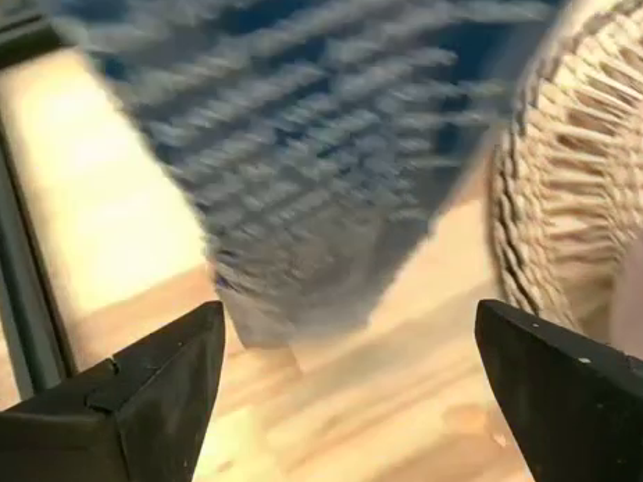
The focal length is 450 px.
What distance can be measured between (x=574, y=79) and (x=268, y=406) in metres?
0.276

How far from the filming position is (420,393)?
23.0 centimetres

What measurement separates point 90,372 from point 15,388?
0.193 meters

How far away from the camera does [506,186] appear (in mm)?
267

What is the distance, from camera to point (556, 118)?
0.930ft

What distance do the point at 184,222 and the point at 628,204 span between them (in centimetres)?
26.1

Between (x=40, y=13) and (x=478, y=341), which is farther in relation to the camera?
(x=40, y=13)

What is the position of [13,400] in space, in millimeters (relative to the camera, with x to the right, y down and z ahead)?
(-150, 78, 213)

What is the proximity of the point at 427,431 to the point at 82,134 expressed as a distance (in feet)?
0.876

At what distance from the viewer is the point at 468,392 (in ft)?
0.758

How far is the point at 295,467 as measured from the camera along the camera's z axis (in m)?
0.217

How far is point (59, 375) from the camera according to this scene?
213 mm

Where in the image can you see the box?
[306, 170]

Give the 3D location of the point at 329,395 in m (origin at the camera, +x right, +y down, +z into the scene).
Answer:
(0.004, 0.079, 0.229)

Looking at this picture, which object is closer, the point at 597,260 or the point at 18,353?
the point at 18,353

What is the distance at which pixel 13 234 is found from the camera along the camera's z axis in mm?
240

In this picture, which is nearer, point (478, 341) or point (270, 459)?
point (478, 341)

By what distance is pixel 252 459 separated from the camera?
217 mm
